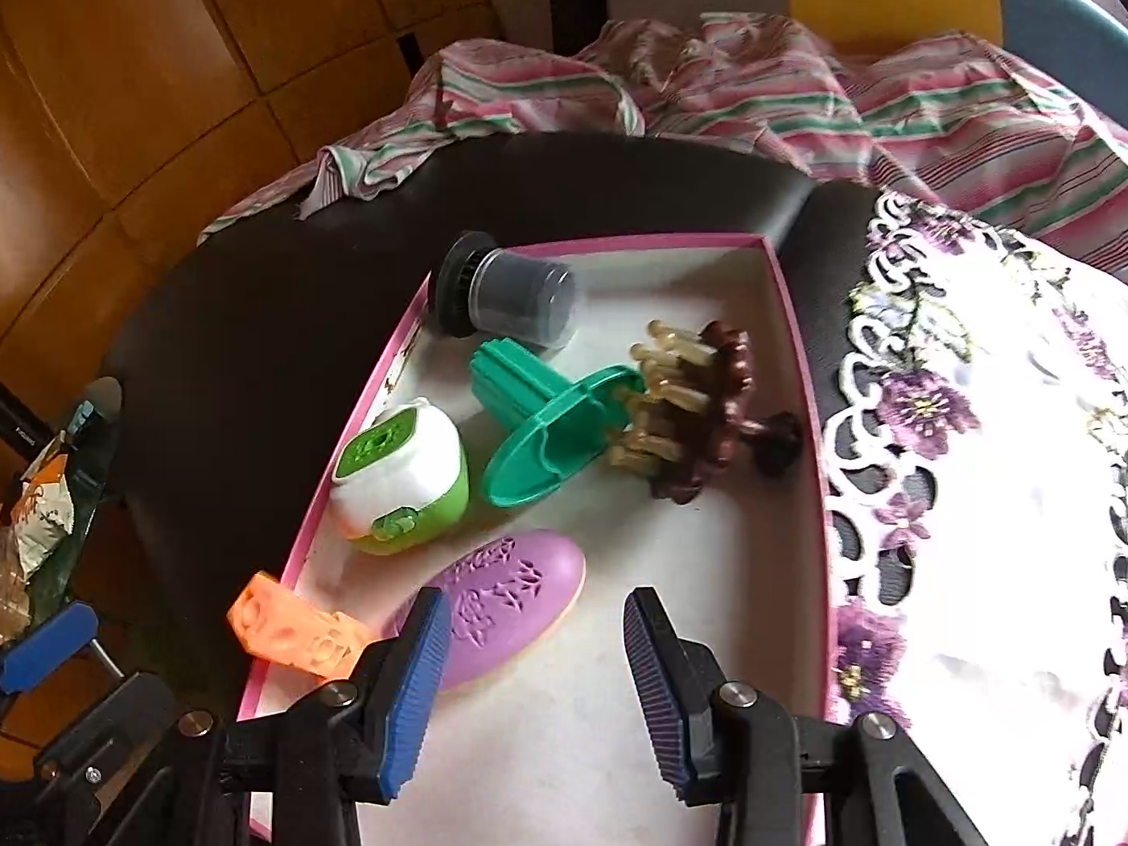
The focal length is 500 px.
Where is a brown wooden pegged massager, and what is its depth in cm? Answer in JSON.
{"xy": [697, 420], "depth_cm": 14.3}
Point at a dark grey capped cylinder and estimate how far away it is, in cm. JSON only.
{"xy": [506, 291], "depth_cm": 22.0}
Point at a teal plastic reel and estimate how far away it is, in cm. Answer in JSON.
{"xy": [548, 428], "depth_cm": 17.5}
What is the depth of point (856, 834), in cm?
4.7
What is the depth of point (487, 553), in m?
0.16
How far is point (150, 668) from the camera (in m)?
0.21
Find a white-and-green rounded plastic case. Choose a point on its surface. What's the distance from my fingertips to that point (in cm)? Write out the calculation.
Where the fingertips would meet: at (540, 603), depth ≈ 12.9 cm
White-and-green rounded plastic case: at (401, 480), depth ≈ 16.0 cm
Forward = object depth − fingertip depth = 16.0 − 12.9 = 3.1 cm
Right of the fingertips ≈ -4.5 cm
Down from the fingertips ≈ -3.2 cm
Distance = √(forward² + right² + down²) = √(3.1² + (-4.5)² + (-3.2)²) = 6.3 cm
